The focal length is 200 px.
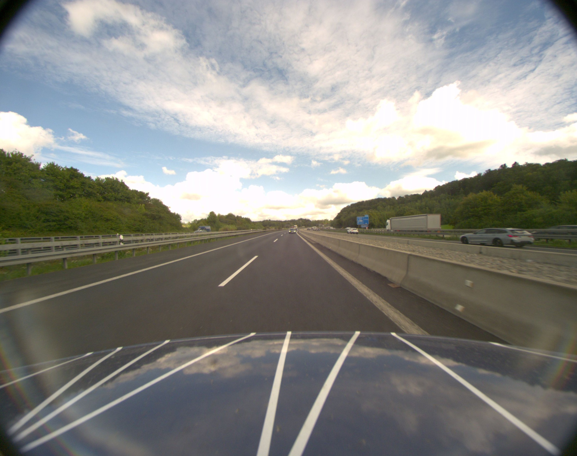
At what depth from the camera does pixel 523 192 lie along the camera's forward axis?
115ft

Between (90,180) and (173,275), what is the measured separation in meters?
47.2

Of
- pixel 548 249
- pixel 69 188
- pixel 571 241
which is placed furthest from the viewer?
pixel 69 188

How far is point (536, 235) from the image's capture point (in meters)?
13.2

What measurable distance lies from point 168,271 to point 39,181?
39329mm

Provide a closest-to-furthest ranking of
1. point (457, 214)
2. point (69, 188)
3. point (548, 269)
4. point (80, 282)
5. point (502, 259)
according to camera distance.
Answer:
point (548, 269)
point (502, 259)
point (80, 282)
point (69, 188)
point (457, 214)

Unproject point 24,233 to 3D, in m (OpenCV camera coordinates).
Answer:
(-31.21, 0.40, 23.87)

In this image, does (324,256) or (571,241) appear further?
(571,241)

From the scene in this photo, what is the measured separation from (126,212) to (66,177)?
383 inches

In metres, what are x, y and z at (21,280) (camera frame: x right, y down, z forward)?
(-10.27, 1.94, 7.77)

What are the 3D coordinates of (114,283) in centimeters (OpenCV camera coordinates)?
(-572, 173, 661)

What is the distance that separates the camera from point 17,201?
25.0 meters

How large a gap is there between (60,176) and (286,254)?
4508 centimetres

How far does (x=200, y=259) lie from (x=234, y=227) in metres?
25.9

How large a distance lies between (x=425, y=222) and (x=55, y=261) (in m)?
47.2

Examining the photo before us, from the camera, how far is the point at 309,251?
1407 centimetres

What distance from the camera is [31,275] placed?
8001mm

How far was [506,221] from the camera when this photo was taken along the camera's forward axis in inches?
1385

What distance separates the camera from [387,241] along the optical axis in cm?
1118

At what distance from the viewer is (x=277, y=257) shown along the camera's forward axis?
37.1 ft

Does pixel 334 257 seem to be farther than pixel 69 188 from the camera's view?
No

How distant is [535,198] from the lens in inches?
1372

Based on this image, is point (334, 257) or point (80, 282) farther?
point (334, 257)
